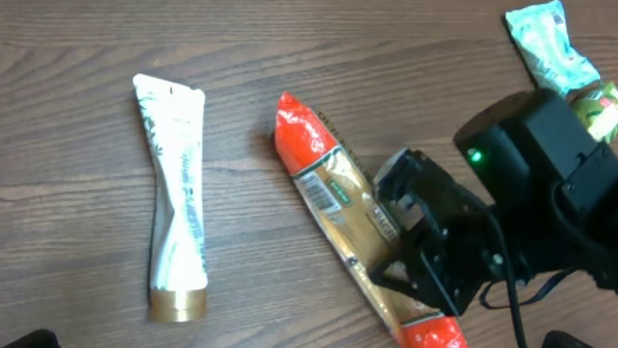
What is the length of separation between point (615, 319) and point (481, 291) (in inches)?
8.53

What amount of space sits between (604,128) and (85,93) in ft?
1.898

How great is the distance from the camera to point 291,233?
1.481 ft

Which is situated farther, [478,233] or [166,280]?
[166,280]

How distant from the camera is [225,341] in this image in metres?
0.411

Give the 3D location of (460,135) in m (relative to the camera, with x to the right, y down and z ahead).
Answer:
(0.103, -0.026, 0.313)

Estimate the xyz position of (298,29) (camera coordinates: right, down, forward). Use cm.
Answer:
(-1.2, -15.5, 49.3)

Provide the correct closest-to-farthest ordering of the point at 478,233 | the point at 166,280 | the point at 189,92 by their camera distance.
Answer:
the point at 478,233 → the point at 166,280 → the point at 189,92

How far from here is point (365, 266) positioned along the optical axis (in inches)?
17.25

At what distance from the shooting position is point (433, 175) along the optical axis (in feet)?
1.244

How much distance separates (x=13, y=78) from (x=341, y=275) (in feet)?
1.176

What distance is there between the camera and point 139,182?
1.348 feet

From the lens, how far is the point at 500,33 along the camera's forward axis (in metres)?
0.588

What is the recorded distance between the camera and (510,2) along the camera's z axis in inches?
23.73

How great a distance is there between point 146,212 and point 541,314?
0.463 metres

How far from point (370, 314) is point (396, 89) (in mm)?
251

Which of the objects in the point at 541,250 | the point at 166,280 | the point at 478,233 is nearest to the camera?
the point at 541,250

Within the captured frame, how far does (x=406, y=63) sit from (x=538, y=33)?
17.9cm

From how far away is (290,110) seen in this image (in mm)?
424

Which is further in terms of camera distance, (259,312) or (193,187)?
(259,312)

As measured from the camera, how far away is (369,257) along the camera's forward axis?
0.435m

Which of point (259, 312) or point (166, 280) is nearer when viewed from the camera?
point (166, 280)

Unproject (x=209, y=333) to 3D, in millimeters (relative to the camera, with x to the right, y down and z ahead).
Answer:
(-92, 148, 408)
